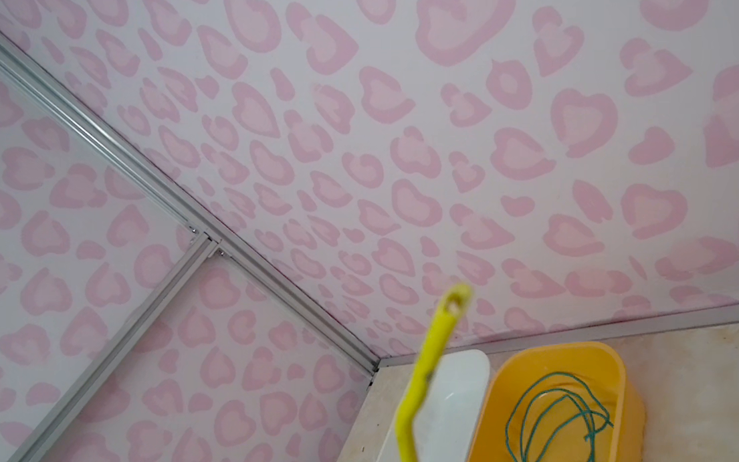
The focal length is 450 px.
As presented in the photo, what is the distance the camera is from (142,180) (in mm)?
796

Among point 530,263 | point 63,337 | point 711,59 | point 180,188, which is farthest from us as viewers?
point 180,188

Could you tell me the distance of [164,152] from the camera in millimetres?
769

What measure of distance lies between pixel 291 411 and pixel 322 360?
107mm

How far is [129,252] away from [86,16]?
1.076 ft

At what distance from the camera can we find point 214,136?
677 mm

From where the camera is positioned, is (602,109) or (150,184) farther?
(150,184)

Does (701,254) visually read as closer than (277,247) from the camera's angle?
Yes

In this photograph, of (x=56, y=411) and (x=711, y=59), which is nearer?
(x=711, y=59)

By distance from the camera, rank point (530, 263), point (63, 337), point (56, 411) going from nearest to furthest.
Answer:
point (530, 263) < point (56, 411) < point (63, 337)

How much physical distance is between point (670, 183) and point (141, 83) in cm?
67.6

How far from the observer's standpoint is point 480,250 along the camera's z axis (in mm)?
567

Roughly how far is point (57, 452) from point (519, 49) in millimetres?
769

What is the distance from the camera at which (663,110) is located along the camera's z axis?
35.1cm

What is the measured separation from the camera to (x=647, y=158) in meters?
0.38

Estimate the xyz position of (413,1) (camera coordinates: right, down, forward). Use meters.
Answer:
(0.041, -0.186, 0.403)

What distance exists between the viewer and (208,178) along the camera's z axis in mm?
760

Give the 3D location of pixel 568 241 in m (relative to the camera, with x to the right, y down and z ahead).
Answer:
(0.224, 0.012, 0.486)

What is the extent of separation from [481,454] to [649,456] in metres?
0.16

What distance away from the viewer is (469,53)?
407 mm

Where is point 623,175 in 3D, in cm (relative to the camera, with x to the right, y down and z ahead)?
(23.9, -4.8, 40.4)

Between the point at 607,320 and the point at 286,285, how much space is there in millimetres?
569

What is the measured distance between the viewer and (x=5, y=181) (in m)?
0.72
